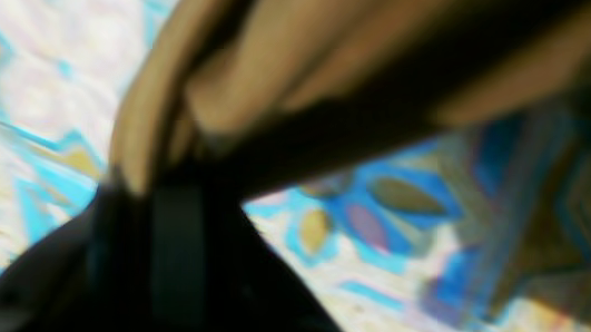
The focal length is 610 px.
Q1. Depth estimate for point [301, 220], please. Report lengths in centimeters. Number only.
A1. 17.9

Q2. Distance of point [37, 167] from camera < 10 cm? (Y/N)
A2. N

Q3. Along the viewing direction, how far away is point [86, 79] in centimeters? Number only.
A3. 18.6

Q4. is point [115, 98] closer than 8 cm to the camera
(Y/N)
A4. N

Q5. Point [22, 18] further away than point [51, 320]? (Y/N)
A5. Y

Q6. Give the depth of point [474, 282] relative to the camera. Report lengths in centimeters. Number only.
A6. 16.7

